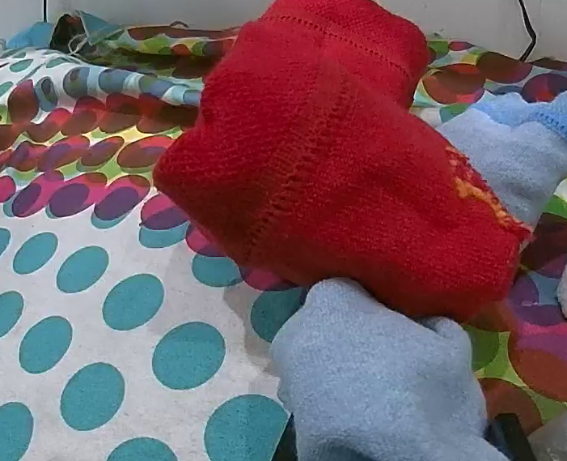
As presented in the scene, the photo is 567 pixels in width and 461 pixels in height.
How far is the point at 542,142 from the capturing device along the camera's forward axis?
0.12 m

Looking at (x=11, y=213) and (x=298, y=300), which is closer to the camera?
(x=298, y=300)

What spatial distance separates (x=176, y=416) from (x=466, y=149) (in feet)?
0.38

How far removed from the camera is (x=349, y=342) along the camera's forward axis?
8.6cm

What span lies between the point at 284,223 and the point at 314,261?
0.01 metres

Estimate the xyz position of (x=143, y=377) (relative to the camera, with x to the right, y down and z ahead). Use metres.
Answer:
(-0.045, 0.043, 0.146)

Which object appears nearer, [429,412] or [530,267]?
[429,412]

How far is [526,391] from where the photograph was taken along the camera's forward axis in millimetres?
118

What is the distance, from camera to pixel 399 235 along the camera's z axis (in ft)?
0.32

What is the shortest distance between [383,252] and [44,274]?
153mm

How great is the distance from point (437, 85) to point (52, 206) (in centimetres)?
19.3

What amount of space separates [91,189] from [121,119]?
0.206 ft

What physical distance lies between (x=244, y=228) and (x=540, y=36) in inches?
9.33

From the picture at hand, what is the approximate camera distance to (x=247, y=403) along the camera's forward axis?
134 mm

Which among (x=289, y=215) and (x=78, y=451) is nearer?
(x=289, y=215)

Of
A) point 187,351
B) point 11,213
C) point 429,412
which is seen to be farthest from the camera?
point 11,213

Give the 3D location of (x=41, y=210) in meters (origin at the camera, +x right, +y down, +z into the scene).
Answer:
(-0.120, -0.013, 0.225)

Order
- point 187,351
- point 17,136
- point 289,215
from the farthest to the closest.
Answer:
point 17,136
point 187,351
point 289,215

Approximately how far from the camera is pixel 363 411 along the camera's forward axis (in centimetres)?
7.2

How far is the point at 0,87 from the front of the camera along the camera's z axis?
13.00 inches

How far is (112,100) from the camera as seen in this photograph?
27.3 centimetres

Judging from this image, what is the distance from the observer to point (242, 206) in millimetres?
96

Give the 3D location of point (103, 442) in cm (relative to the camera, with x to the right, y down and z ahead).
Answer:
(-5.7, 5.9, 13.2)
